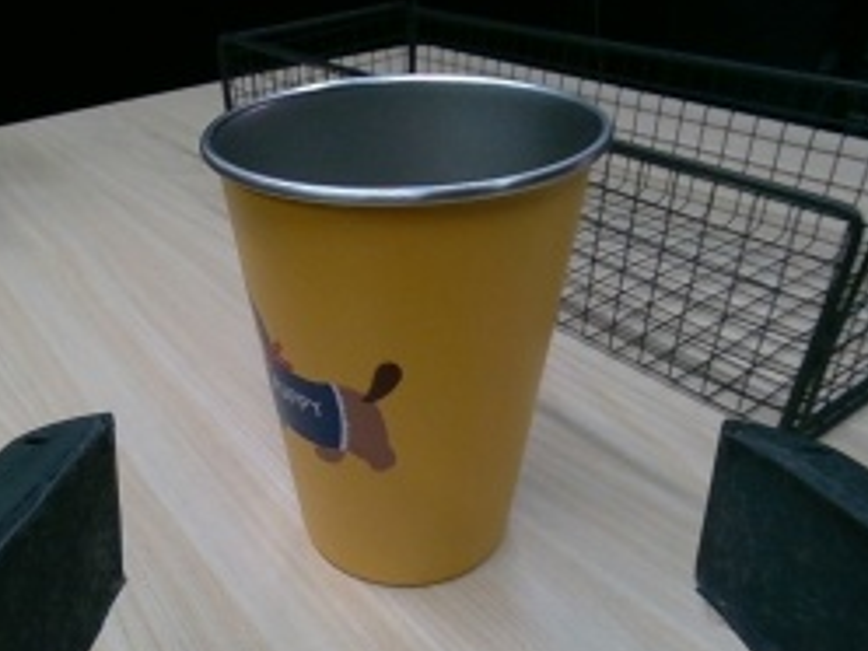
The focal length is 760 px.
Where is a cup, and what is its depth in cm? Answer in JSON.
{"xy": [404, 400], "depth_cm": 16.0}
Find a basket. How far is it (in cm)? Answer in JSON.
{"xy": [817, 208], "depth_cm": 20.1}
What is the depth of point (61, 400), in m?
0.284
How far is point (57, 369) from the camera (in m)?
0.303
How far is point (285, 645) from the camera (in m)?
0.189
